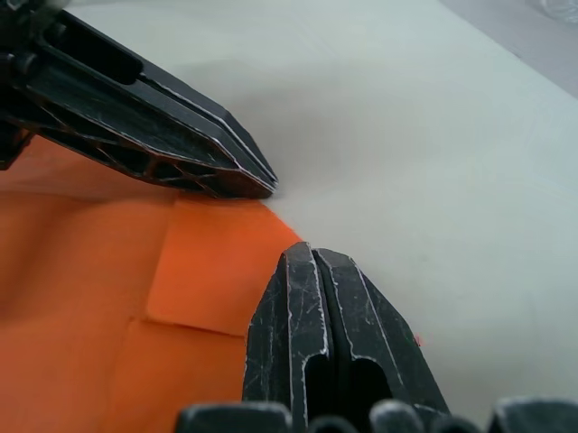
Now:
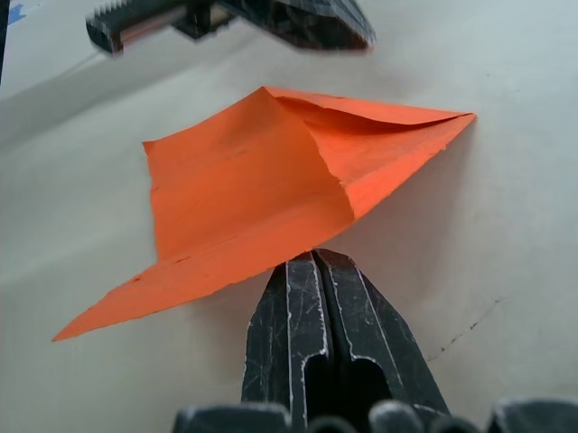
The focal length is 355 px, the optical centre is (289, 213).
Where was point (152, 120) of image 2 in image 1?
out of view
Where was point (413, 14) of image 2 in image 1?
[332, 130]
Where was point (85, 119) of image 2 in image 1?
out of view
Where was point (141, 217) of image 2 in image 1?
out of view
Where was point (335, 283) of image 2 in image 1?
on the gripper
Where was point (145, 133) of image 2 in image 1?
out of view
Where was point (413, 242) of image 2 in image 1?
out of view
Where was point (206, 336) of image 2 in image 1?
out of view
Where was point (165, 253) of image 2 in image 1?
out of view
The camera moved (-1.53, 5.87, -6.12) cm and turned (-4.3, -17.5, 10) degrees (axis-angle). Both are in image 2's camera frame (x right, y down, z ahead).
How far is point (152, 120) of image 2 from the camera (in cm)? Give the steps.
Match in image 1: out of view, so can't triangulate
Depth by eye ≈ 21.1 cm
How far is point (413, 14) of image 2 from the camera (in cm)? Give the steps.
Match in image 1: (332, 130)
Lens distortion: small
With the camera's turn undone = (332, 130) rotated by (4.3, 17.5, -10) degrees = (432, 76)
Shift in y = 76 - 14 = 62 px
Pixels from centre = 76 - 213 = -137 px
Depth = (focal length × move down - pixels from centre × move ahead) / shift = (355 × 5.87 - (-137) × (-6.12)) / 62 = (2083.85 - 838.44) / 62 = 1245.41 / 62 = 20.1 cm
